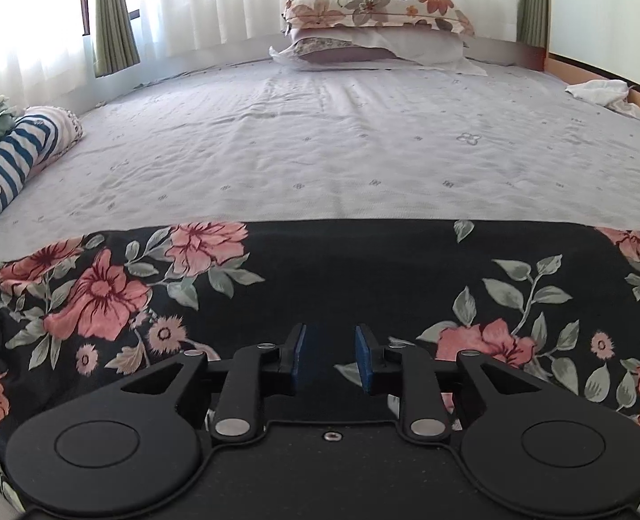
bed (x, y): (334, 156)
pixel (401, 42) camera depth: 39 in
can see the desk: No
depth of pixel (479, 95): 28 in
